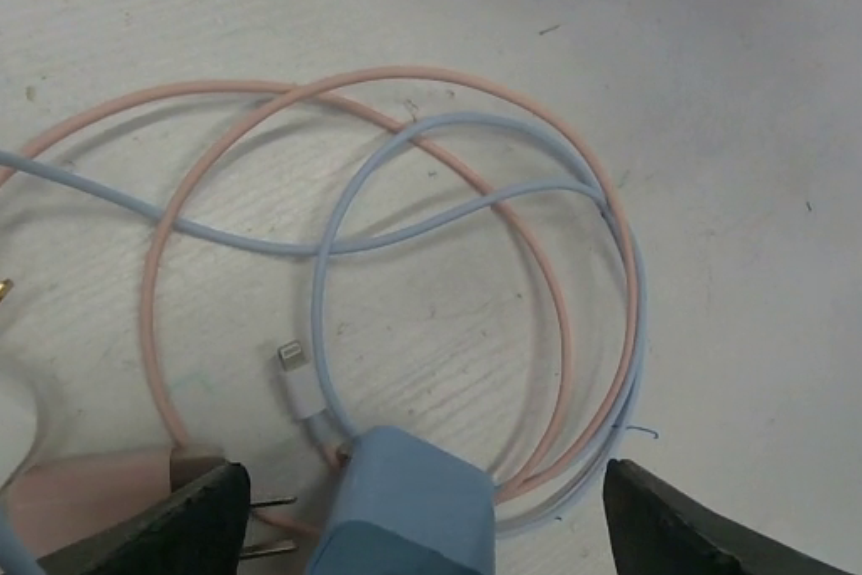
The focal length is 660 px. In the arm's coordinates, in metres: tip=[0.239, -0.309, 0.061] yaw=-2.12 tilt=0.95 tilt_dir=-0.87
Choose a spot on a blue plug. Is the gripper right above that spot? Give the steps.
Blue plug: at (407, 547)
Spot straight below the gripper: (408, 465)
Offset right in the image ~ -0.006 m
Offset up in the image ~ -0.015 m
Image right, in the arm's axes = (cos(yaw), sin(yaw)) = (cos(-2.12), sin(-2.12)) = (-0.522, -0.853)
Image up, in the arm's axes = (-sin(yaw), cos(yaw)) = (0.853, -0.522)
Move = offset right * image right + offset up * image up = -0.006 * (-0.522, -0.853) + (-0.015) * (0.853, -0.522) = (-0.010, 0.013) m
Goal = tip + move = (0.239, -0.309) + (-0.010, 0.013) = (0.229, -0.296) m
Length of the move = sqrt((-0.010)**2 + 0.013**2) = 0.016 m
Lined up (within 0.02 m)? 0.016 < 0.02, so yes
